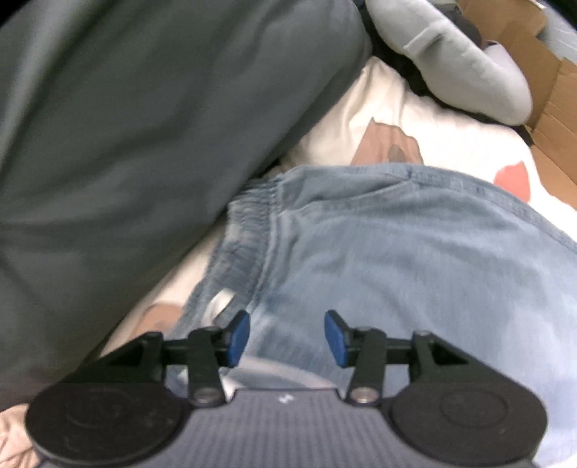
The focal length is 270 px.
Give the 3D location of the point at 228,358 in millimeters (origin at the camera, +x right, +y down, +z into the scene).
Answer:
(-23, 43, 92)

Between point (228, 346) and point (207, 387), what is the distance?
35 millimetres

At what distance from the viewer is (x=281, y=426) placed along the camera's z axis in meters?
0.047

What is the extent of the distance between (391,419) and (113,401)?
0.066 m

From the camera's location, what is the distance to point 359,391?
0.059 m

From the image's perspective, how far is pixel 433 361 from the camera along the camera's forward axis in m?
0.067

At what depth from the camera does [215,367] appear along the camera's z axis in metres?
0.070

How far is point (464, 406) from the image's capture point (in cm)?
4.4

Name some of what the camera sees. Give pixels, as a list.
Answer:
- dark grey garment (126, 144)
- light blue jeans (415, 259)

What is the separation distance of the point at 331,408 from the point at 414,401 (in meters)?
0.020

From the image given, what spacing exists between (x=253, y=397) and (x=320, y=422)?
1.7 centimetres

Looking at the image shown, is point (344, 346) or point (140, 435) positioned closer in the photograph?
point (140, 435)

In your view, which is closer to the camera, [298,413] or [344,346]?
[298,413]

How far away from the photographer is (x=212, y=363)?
0.237 feet

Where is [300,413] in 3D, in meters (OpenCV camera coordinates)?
(0.002, 0.038, 0.052)

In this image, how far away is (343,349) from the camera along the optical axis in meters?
0.097

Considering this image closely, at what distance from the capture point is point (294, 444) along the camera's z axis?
0.138 feet
